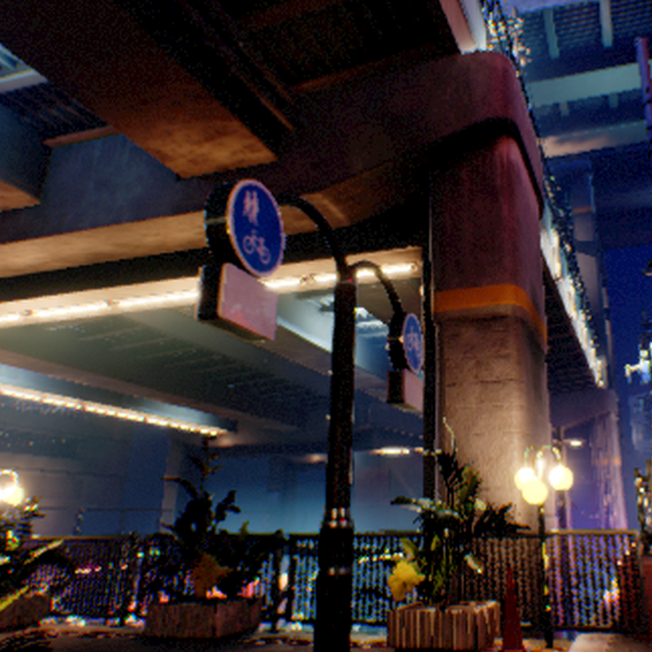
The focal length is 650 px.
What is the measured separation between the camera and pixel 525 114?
11.9 metres

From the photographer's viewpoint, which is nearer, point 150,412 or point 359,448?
point 150,412

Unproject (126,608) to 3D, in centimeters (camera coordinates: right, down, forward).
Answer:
(-281, 413, 1053)

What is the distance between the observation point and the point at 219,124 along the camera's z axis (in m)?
11.1

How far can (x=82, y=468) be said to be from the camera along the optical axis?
57.9m

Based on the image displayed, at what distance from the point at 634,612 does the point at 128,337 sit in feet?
86.7

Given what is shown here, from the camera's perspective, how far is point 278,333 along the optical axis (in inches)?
918

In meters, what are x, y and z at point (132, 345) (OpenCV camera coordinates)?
(-8.24, 0.74, 31.03)

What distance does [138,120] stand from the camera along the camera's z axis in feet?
36.9

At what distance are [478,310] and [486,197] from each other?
198 cm

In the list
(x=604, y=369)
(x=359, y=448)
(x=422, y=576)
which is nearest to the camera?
(x=422, y=576)

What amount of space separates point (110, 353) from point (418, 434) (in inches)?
792

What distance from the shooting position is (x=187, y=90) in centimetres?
1032

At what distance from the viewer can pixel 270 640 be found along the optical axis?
848cm

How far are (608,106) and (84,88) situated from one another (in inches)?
1285

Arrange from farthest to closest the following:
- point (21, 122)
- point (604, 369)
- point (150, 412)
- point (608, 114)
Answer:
point (150, 412)
point (604, 369)
point (608, 114)
point (21, 122)

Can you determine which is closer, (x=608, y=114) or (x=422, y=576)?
(x=422, y=576)

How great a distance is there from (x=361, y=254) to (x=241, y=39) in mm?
4194

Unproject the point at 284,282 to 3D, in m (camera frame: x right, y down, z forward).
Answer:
(-0.76, -0.94, 13.87)

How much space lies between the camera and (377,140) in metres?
11.1

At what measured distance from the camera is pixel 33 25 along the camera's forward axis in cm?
929

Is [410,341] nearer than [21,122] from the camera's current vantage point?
Yes

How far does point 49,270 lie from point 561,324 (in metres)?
19.8
